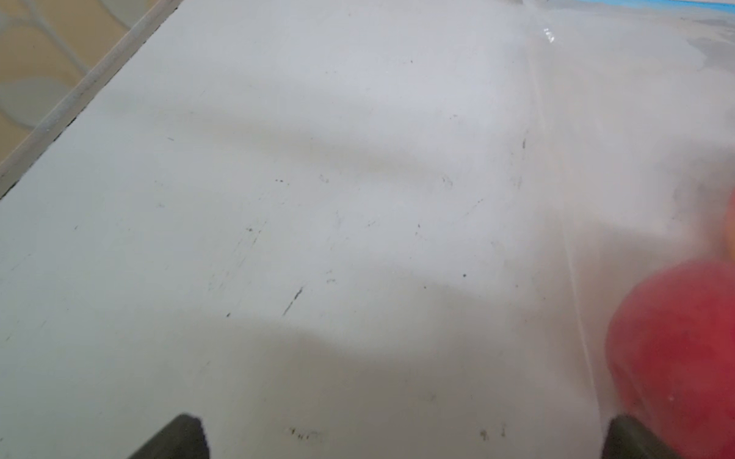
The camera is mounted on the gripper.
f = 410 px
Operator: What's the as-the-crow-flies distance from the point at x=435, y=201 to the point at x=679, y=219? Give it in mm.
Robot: Approximately 107 mm.
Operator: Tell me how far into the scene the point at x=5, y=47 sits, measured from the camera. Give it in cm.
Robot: Approximately 25.5 cm.
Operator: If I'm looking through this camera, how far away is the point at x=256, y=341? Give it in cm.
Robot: Approximately 15.9 cm.
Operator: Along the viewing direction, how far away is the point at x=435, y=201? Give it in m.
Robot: Approximately 0.181 m.
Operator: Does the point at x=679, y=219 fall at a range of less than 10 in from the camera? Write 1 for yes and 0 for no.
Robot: 1
